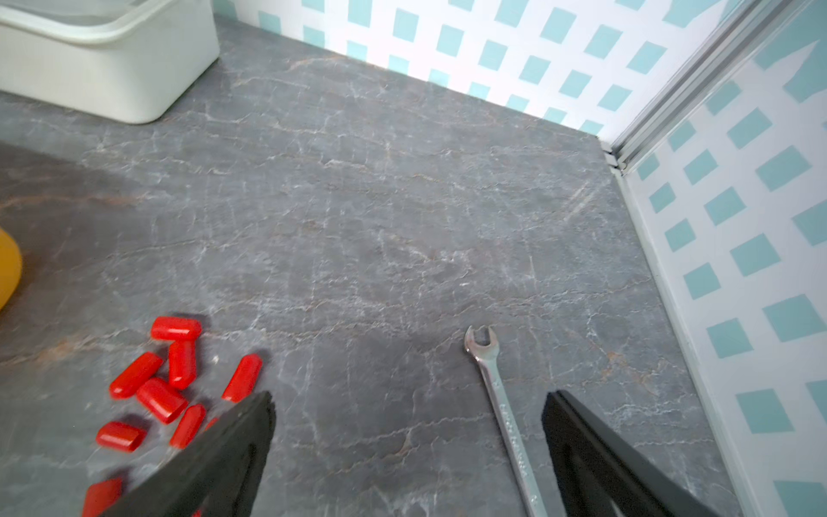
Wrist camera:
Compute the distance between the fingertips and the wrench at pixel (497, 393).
12.2 centimetres
